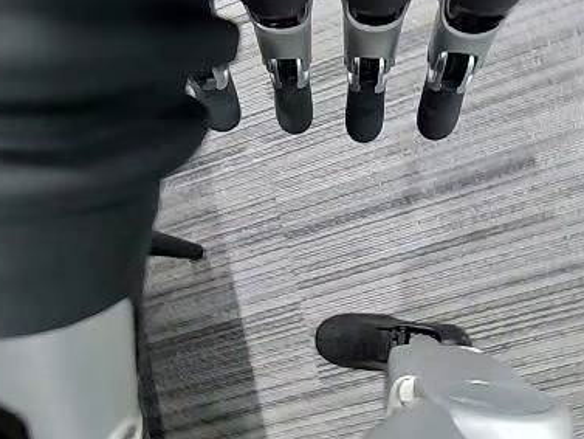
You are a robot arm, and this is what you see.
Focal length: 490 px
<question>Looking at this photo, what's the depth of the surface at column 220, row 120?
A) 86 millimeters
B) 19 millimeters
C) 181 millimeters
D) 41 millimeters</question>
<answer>C</answer>
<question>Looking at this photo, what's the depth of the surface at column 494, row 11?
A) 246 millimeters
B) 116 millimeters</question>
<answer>B</answer>
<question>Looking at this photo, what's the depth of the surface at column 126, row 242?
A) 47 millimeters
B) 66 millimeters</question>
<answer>B</answer>
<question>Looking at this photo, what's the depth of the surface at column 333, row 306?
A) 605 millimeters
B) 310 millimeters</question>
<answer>A</answer>
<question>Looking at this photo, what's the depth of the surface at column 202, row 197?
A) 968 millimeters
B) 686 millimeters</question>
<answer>B</answer>
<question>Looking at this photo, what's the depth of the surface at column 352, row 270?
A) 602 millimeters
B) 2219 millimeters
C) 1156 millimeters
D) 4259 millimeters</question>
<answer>A</answer>
